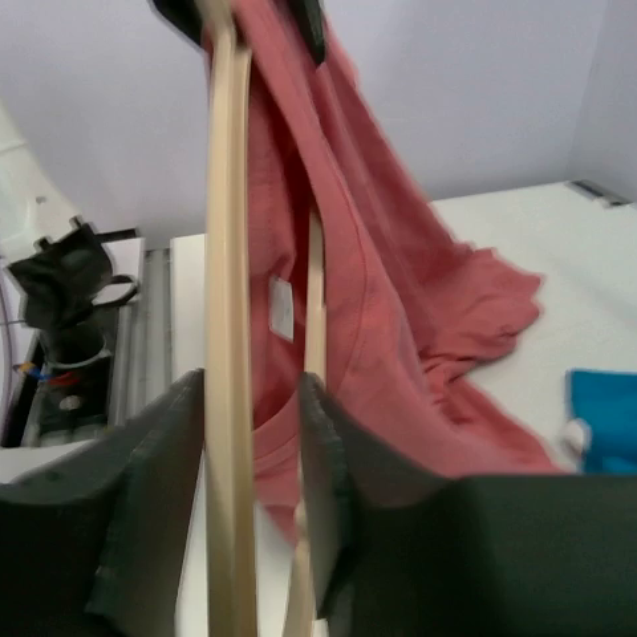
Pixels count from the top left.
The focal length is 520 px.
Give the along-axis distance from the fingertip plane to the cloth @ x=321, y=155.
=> Ignoring sideways offset, the cloth @ x=321, y=155 is ahead of the fingertips along the gripper's pointing direction by 110 millimeters.
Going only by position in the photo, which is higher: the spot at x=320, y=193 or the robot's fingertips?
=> In the photo, the spot at x=320, y=193 appears higher than the robot's fingertips.
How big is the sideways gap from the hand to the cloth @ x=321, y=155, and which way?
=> The left/right gap between the gripper fingers and the cloth @ x=321, y=155 measures 25 millimeters to the right.
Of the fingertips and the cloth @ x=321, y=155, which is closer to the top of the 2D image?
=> The cloth @ x=321, y=155 is nearer the top of the 2D image than the fingertips.
